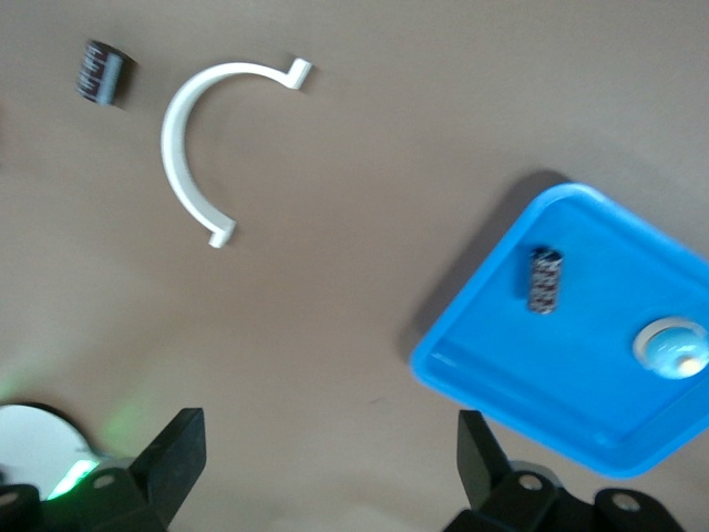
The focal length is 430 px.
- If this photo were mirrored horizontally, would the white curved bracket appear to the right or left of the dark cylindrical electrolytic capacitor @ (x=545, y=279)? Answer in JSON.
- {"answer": "right"}
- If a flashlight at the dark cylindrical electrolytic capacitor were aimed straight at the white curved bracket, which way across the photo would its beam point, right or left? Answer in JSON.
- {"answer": "left"}
